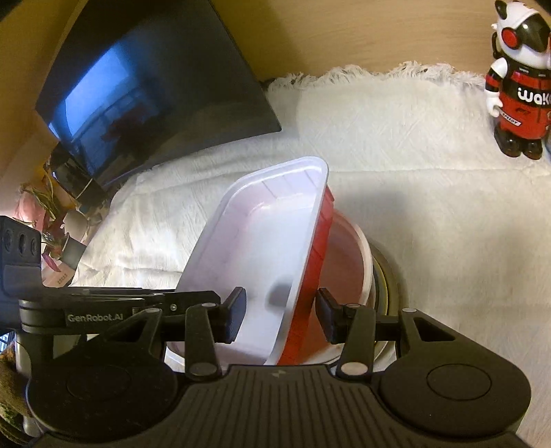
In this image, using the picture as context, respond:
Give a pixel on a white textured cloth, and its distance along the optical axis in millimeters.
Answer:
(413, 172), 338 millimeters

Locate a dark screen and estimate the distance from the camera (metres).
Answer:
(155, 90), 0.383 metres

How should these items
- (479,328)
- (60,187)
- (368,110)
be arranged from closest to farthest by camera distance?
(479,328) < (368,110) < (60,187)

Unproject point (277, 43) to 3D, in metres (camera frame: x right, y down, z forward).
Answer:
(-0.006, -0.338, 0.373)

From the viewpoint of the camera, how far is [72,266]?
0.661 meters

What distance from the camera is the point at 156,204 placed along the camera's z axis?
538 millimetres

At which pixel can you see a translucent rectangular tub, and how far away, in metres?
[262, 234], 0.201 metres

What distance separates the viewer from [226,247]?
205 mm

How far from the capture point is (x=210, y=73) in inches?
13.14

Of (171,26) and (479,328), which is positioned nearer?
(479,328)

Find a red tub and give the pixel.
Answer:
(317,276)

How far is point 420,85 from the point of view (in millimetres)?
325

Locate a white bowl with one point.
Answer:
(367, 262)

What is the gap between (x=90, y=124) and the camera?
0.505m

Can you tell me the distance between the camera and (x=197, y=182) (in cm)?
48.9

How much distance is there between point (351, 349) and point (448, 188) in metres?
0.331

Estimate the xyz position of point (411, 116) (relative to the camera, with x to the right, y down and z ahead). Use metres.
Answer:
(0.207, -0.181, 0.340)

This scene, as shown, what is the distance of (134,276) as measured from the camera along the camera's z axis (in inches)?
20.14

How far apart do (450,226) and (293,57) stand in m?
0.383

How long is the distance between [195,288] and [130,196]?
0.595m

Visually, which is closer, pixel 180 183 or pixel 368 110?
pixel 368 110

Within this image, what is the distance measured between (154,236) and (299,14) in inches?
20.38
